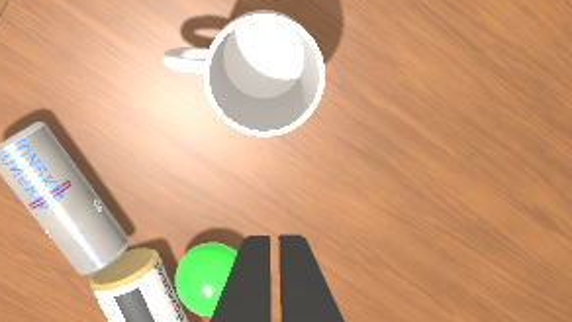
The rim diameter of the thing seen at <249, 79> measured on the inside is 76 mm.
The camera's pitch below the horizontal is 71°.
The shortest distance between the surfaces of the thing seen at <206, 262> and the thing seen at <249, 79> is 128 mm.
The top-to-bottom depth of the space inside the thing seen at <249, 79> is 91 mm.
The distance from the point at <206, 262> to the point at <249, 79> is 162 mm.
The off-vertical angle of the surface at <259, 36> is 90°.
